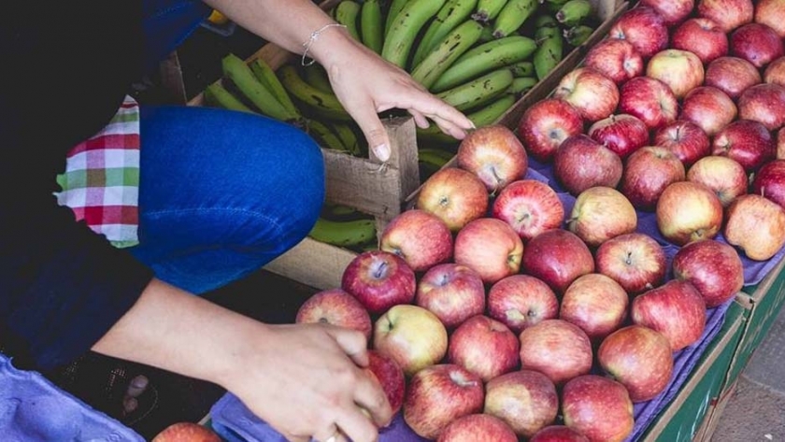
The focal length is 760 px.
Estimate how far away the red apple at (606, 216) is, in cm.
185.7
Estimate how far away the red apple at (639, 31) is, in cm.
249.8
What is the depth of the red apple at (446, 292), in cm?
162.5
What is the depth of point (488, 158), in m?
1.998
